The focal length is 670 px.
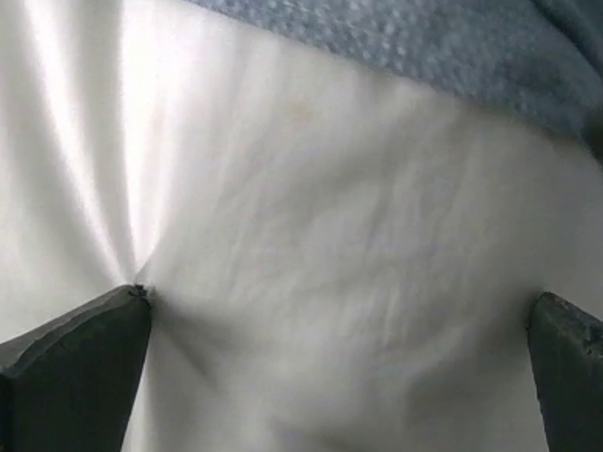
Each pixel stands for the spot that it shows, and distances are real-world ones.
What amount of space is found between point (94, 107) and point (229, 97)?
35mm

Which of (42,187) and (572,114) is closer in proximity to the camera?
(572,114)

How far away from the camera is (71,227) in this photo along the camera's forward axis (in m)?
0.158

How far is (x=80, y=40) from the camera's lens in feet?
0.483

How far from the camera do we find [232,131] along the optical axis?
13.5cm

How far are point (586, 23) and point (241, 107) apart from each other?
0.246 feet

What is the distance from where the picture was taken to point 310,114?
131 mm

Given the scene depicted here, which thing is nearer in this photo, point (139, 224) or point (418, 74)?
point (418, 74)

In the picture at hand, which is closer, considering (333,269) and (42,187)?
(333,269)

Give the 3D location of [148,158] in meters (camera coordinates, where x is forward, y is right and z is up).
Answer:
(0.145, -0.032, 0.014)

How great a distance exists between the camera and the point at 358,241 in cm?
13.5

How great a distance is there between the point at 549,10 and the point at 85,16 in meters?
0.097

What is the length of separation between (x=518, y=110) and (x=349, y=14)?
0.126 feet

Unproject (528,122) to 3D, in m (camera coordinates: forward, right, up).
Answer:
(0.133, 0.047, 0.021)

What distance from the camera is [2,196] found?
16.1cm

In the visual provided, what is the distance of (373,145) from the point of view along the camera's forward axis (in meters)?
0.131

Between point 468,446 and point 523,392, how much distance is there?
0.058 ft

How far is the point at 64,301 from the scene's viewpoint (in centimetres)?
16.2

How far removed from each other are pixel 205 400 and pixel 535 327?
7.4 cm

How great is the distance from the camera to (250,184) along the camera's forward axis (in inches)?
5.34

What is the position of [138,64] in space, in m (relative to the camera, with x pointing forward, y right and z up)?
(0.143, -0.034, 0.034)
